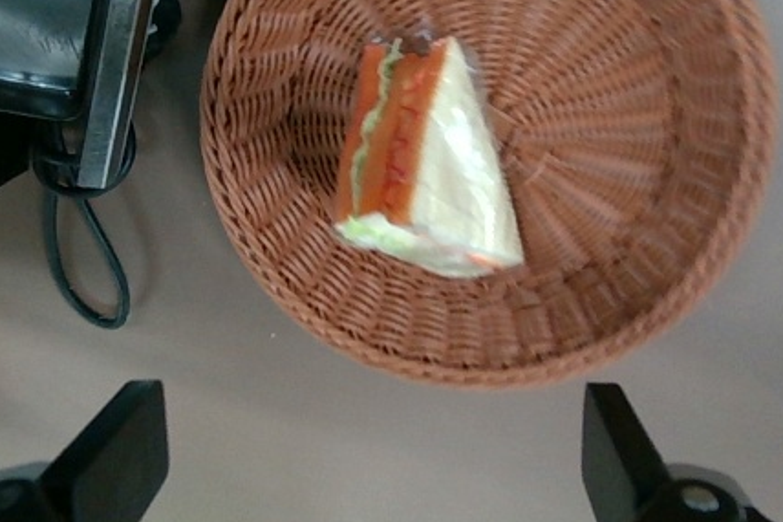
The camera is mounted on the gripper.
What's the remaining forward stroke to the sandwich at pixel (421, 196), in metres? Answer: 0.137 metres.
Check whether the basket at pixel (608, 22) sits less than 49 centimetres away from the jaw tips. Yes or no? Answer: Yes.
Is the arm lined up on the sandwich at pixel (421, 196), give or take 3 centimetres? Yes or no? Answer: Yes.
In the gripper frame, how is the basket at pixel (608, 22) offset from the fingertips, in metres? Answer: 0.106 metres right, 0.091 metres up and 0.229 metres forward.
